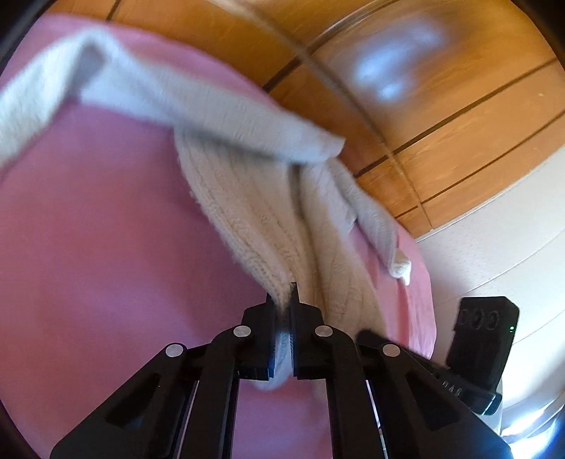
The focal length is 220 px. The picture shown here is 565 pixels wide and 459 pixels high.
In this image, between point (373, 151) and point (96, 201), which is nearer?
point (96, 201)

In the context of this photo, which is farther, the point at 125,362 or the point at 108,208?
the point at 108,208

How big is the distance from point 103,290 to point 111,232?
1.38 inches

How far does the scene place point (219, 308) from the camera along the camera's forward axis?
5.23 inches

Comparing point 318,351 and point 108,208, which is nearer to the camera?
point 318,351

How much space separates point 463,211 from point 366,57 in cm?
107.3

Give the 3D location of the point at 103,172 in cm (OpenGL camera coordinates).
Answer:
(-12.2, 4.3, -10.6)

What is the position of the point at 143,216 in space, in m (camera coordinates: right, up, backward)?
(-0.090, 0.011, -0.120)

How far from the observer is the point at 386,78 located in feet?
1.21

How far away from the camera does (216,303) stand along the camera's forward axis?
13.3 cm

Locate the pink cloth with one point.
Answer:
(88, 230)

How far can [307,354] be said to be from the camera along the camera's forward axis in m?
0.07

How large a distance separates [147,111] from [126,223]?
112 millimetres

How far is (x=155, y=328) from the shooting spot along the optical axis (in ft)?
0.32

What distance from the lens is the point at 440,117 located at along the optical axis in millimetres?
448

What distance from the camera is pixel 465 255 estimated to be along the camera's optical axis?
910 millimetres

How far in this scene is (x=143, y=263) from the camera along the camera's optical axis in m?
0.11

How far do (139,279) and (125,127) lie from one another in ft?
0.41
